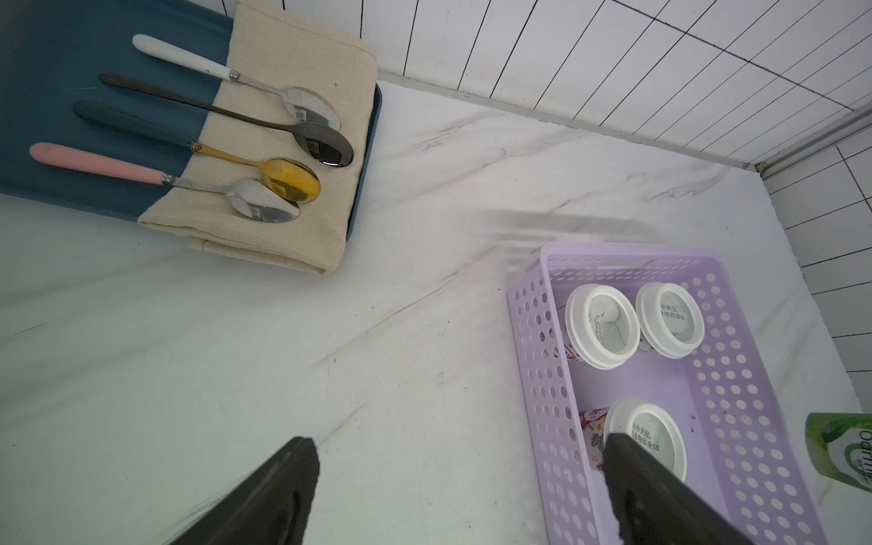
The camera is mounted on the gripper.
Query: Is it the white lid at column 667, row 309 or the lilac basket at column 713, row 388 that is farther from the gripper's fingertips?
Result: lilac basket
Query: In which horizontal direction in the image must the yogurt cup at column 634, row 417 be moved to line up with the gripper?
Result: left
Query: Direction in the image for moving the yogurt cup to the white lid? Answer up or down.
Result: up
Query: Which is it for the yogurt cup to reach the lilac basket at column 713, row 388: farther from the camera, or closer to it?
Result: farther
